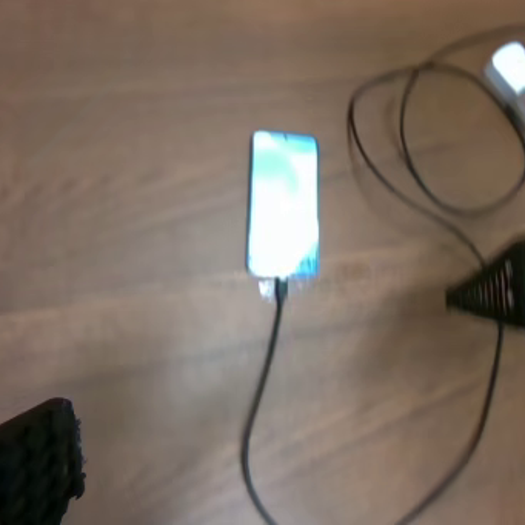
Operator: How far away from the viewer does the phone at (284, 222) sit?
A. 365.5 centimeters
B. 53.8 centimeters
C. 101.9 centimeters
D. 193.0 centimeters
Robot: B
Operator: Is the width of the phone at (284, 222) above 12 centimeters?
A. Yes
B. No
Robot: B
